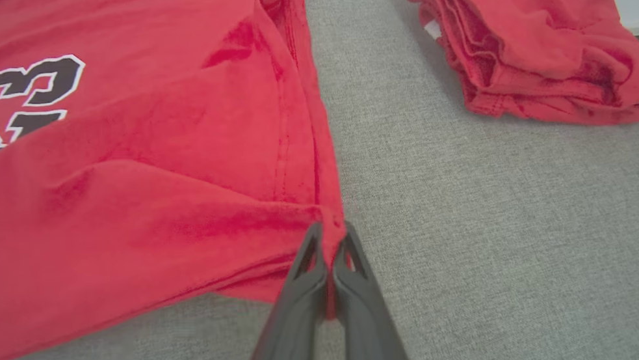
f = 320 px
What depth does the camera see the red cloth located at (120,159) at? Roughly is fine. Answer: In camera coordinates, the red cloth located at (120,159) has a depth of 16 centimeters.
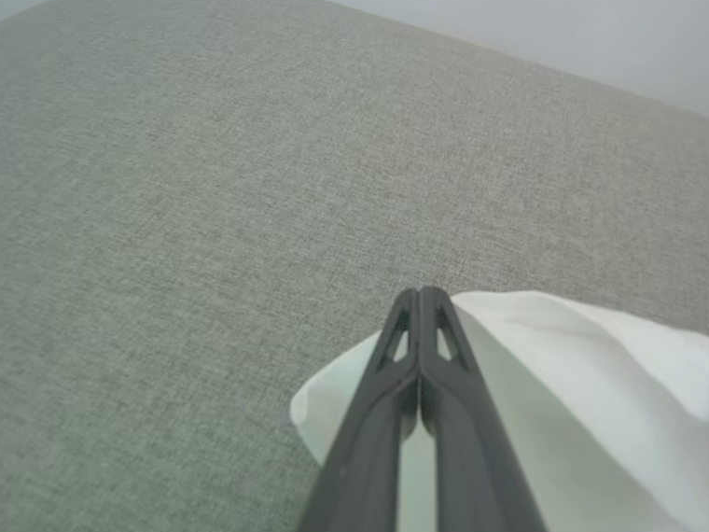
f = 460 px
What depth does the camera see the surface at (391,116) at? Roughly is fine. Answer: In camera coordinates, the surface at (391,116) has a depth of 22 centimeters.
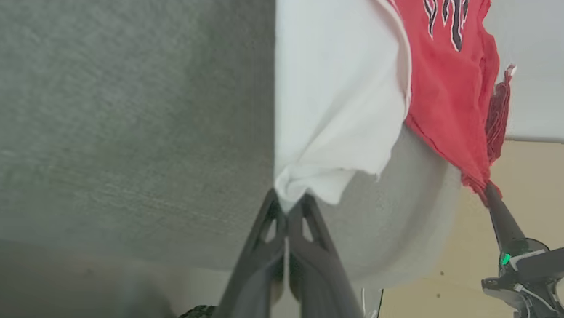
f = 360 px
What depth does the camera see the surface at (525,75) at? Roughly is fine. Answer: In camera coordinates, the surface at (525,75) has a depth of 100 centimeters.
